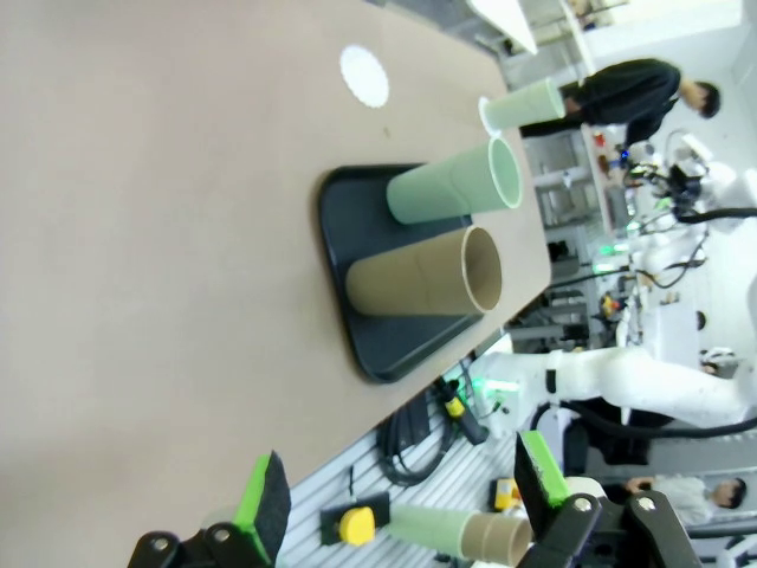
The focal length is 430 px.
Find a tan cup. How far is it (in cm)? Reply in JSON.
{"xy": [445, 275], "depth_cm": 38.6}
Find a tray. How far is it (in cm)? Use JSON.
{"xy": [358, 225], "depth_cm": 51.4}
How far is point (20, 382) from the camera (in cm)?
22.5
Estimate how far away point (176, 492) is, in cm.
30.7
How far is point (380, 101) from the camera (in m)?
0.58
